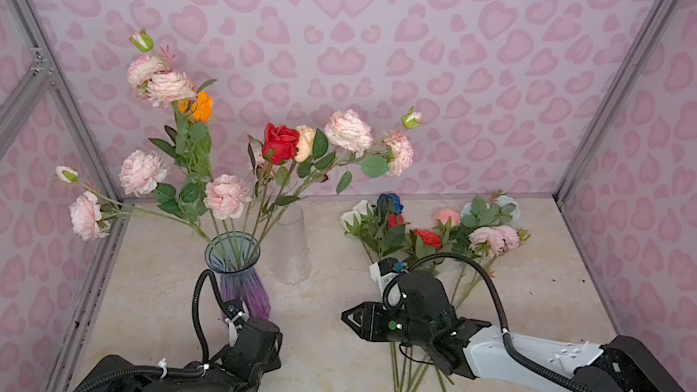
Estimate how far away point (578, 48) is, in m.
0.964
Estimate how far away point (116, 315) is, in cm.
102.4
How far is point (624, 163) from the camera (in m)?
1.048
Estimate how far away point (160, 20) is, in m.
0.917
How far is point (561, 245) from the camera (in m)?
1.154
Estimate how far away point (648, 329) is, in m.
0.979
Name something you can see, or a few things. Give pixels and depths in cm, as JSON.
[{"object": "left aluminium frame strut", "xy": [30, 10], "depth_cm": 87.5}, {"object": "diagonal aluminium frame strut", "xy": [34, 87], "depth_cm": 88.5}]
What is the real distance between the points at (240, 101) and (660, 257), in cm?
93.6
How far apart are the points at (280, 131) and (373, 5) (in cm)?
39.8
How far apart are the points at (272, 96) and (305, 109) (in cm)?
8.4
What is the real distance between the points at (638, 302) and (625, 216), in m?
0.190
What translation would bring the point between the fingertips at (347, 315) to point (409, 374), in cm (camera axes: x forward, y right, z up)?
2.7, 12.3, -12.0
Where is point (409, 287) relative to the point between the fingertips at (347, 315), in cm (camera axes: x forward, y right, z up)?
-17.9, 8.3, 7.1
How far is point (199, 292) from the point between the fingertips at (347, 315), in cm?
30.3
